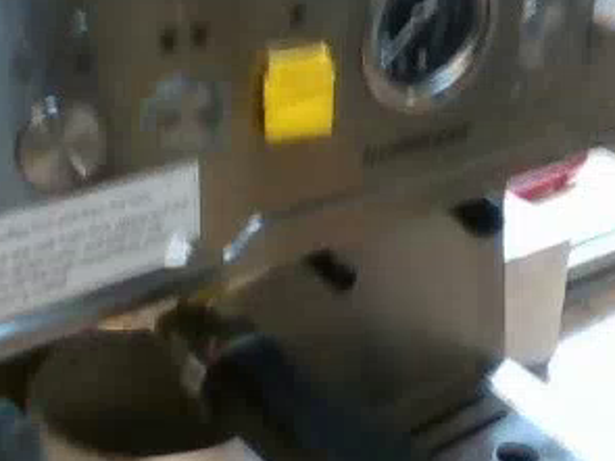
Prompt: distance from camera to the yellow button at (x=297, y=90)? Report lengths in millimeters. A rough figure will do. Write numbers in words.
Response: three hundred three millimetres

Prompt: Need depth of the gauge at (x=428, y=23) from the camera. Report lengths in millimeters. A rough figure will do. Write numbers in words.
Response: three hundred twenty-six millimetres

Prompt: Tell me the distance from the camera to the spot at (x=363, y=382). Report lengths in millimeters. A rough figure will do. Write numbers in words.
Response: five hundred thirty-one millimetres

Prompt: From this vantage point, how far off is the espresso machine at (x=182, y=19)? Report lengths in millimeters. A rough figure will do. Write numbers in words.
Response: two hundred eighty millimetres

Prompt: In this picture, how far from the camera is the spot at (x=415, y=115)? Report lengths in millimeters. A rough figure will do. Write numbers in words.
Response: three hundred thirty-seven millimetres

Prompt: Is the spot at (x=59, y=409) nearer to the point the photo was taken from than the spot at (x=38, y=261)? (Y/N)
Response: N

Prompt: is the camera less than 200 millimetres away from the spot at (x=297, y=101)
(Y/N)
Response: N

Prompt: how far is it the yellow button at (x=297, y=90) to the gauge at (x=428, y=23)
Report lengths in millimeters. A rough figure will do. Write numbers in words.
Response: forty-six millimetres

